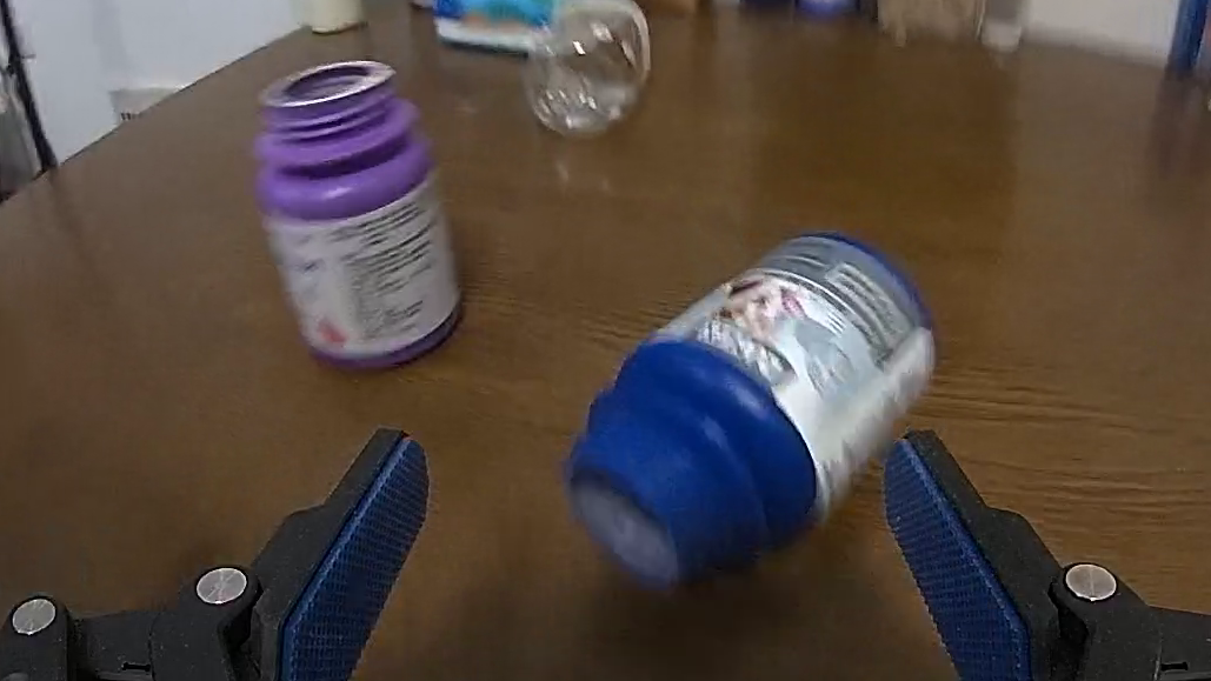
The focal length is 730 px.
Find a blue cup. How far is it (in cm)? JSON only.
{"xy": [757, 402], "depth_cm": 14.9}
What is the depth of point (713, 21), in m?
0.62
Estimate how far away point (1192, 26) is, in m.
0.55
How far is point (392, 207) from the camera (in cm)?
21.8
